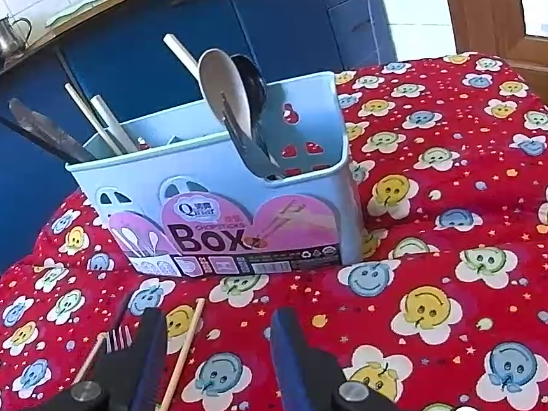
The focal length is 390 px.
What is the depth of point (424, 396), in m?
0.153
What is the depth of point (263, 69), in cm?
104.7
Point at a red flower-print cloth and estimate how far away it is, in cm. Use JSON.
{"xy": [503, 293], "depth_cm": 17.1}
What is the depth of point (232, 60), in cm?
23.0
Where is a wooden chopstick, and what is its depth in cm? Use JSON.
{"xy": [199, 307], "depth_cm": 25.7}
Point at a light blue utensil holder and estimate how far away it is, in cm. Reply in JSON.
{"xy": [181, 207], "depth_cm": 24.7}
